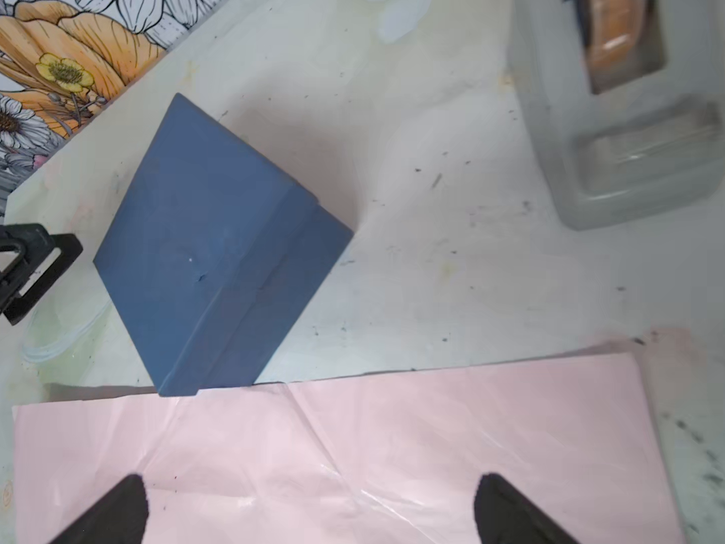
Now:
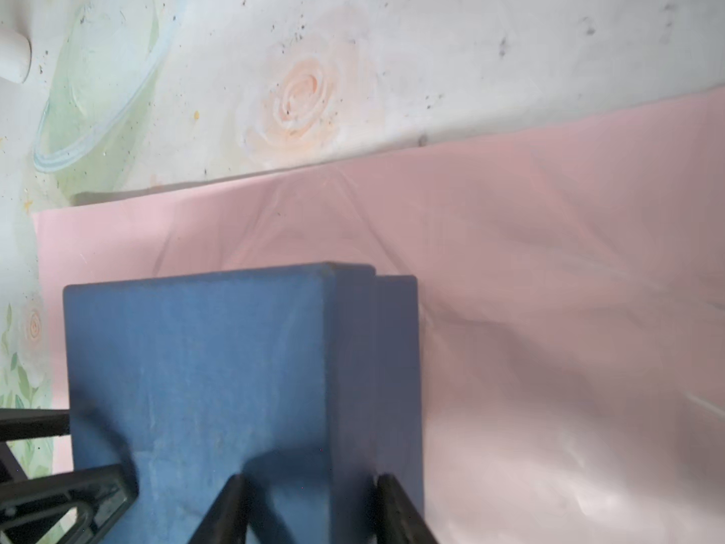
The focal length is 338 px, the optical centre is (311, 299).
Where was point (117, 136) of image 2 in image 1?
[83, 344]
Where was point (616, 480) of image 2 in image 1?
out of view
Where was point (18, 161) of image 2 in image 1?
[9, 349]
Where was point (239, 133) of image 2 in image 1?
hidden
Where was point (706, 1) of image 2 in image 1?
[355, 330]
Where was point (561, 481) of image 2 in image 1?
out of view
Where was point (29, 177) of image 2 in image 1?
[16, 364]
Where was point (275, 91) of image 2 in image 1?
hidden
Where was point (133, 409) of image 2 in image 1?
out of view
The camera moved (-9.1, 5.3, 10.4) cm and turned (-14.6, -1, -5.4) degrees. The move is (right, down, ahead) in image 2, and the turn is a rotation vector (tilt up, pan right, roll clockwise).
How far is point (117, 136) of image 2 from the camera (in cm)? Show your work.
Match in image 1: (83, 344)
Lens distortion: small, but non-square pixels can throw off triangulation
Depth by eye ≈ 28.9 cm
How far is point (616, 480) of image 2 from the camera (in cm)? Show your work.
Match in image 1: out of view, so can't triangulate
Depth by eye ≈ 11.5 cm
